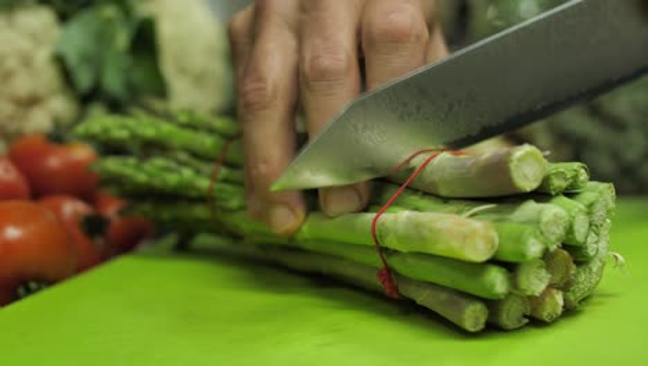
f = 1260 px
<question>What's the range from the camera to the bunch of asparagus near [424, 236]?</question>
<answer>Roughly 42.5 centimeters.</answer>
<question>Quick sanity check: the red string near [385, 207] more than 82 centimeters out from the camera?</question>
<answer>No.</answer>
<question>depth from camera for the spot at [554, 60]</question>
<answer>Roughly 48.7 centimeters.</answer>
